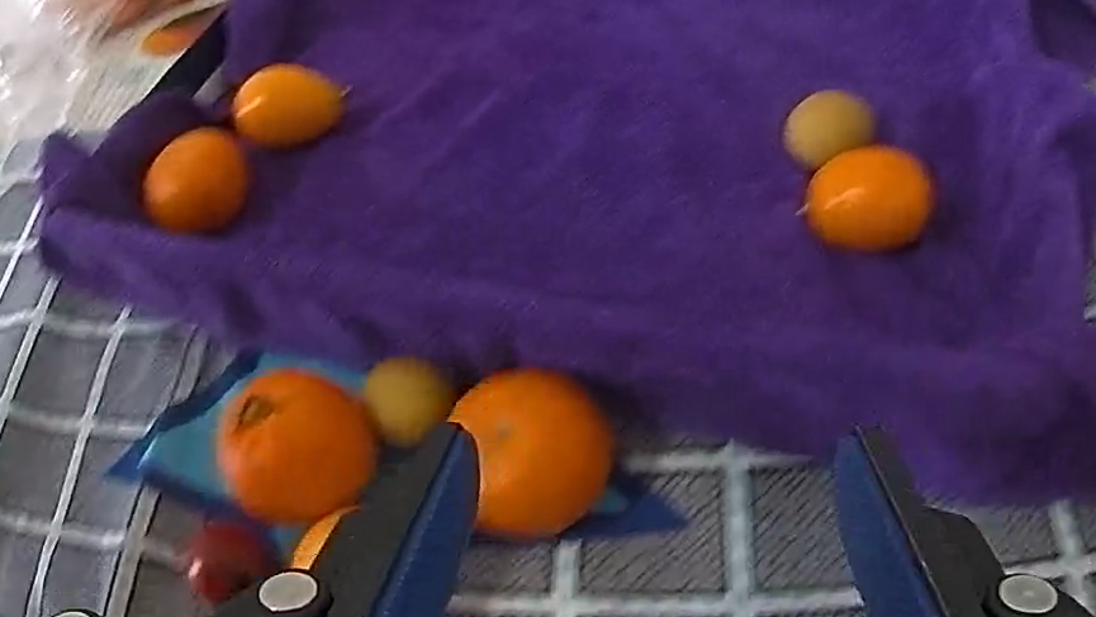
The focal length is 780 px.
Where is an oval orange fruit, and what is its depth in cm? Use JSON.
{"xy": [283, 103], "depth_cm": 26.1}
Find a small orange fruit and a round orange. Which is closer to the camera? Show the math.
Small orange fruit: at (874, 194), depth ≈ 21.5 cm
Round orange: at (536, 428), depth ≈ 17.3 cm
Comparison: 17.3 < 21.5
Answer: round orange
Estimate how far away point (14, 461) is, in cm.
19.2
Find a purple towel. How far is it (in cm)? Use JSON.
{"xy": [558, 176], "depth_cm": 25.7}
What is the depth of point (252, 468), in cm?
16.7
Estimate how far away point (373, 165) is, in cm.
26.7
